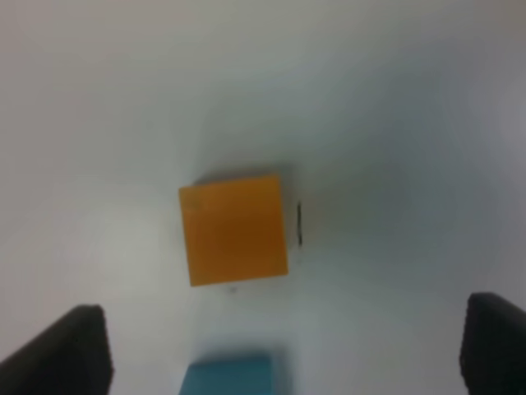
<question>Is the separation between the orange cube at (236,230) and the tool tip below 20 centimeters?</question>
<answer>Yes.</answer>
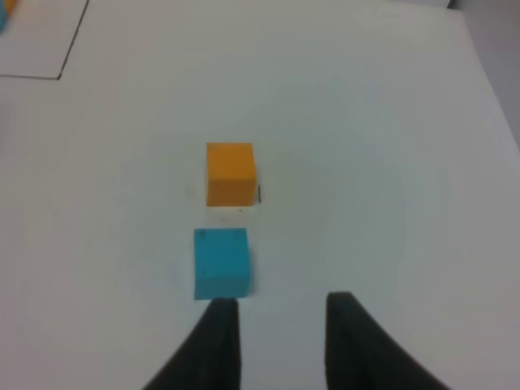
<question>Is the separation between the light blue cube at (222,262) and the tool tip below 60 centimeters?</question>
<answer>Yes.</answer>
